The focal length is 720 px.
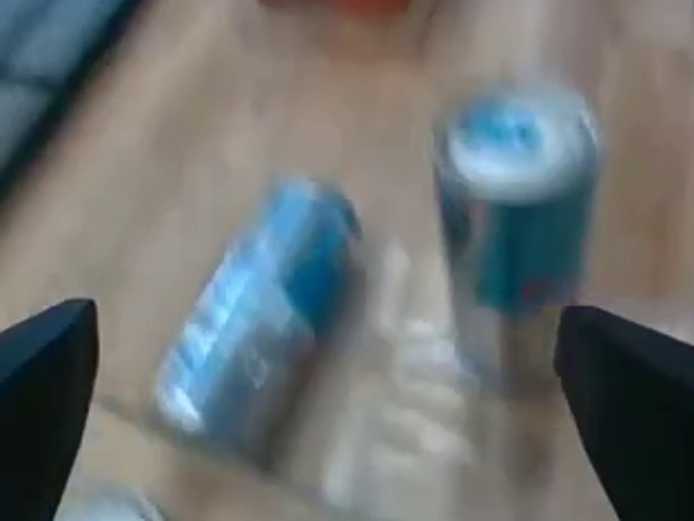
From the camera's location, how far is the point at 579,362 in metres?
0.11

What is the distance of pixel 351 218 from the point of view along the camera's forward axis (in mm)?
360

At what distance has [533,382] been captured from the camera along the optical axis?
0.33 m

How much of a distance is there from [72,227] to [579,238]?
0.32 m

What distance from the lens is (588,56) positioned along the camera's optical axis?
44.8cm

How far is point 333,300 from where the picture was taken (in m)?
0.37

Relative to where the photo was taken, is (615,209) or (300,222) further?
(615,209)

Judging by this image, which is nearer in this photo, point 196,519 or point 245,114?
point 196,519

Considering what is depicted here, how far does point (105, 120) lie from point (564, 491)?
0.38m

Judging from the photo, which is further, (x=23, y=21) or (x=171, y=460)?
(x=23, y=21)

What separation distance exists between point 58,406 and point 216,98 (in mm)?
426

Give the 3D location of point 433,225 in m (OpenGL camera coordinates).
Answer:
(0.045, 0.020, -0.395)

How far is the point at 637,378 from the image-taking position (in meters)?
0.09

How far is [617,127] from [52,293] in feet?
1.11

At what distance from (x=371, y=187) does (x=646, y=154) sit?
14.7 cm

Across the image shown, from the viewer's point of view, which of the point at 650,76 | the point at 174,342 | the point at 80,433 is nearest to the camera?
the point at 80,433

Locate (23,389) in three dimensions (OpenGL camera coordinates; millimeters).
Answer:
(-37, -15, -78)

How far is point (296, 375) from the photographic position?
347 millimetres

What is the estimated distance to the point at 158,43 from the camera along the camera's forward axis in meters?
0.54

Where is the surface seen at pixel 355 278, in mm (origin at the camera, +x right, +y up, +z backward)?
(3, -9, -383)

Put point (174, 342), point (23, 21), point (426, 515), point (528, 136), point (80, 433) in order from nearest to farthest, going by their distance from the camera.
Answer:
1. point (80, 433)
2. point (528, 136)
3. point (426, 515)
4. point (174, 342)
5. point (23, 21)

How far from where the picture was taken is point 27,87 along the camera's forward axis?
2007mm

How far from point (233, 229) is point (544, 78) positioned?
208 mm
